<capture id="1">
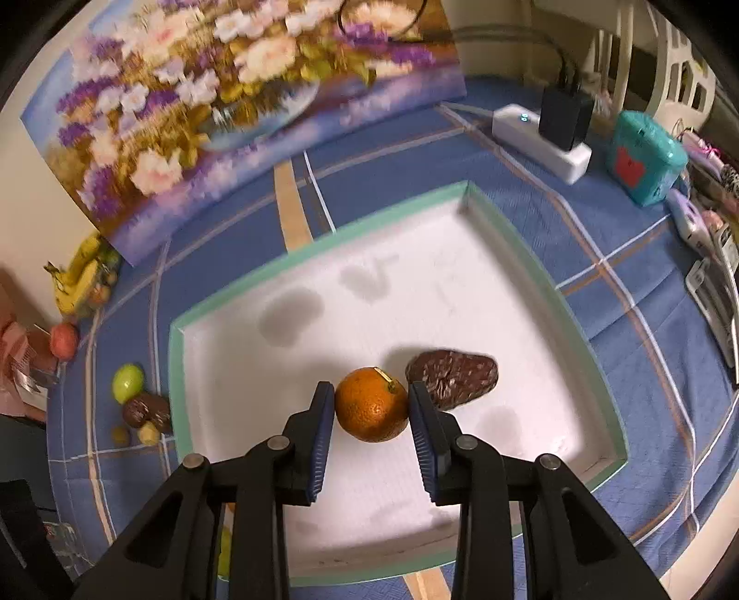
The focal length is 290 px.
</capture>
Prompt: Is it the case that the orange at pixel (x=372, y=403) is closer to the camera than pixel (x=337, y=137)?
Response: Yes

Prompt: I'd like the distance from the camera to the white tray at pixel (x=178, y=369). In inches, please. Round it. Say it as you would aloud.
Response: Eight inches

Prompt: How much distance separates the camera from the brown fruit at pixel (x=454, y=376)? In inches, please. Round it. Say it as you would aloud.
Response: Six inches

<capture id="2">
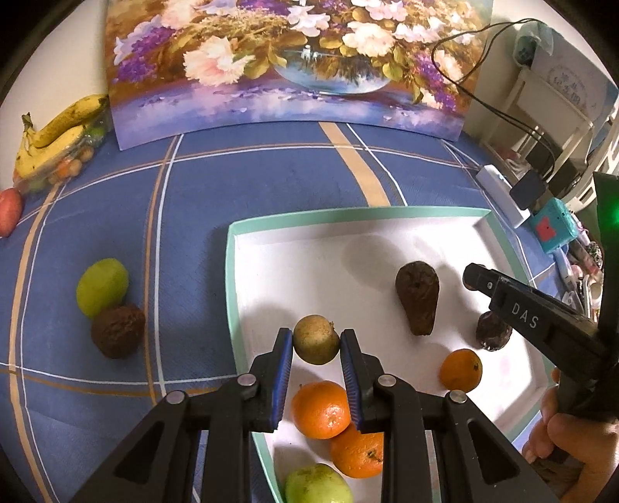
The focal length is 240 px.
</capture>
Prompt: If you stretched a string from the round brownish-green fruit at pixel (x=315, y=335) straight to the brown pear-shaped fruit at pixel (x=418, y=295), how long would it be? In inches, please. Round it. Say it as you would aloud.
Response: Three inches

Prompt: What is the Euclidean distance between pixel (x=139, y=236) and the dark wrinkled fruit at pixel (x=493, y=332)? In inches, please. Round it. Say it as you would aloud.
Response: Twelve inches

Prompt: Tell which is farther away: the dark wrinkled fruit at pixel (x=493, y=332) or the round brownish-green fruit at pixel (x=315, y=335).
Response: The dark wrinkled fruit

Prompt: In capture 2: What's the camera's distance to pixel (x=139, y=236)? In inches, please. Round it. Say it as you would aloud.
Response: Seven inches

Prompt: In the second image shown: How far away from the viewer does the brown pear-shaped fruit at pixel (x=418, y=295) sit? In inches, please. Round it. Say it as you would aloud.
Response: Six inches

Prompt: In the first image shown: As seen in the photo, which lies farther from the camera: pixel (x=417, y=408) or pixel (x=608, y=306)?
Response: Pixel (x=608, y=306)

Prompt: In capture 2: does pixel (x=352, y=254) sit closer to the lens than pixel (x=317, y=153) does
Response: Yes

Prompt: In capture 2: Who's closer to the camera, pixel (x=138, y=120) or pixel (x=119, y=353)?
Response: Pixel (x=119, y=353)

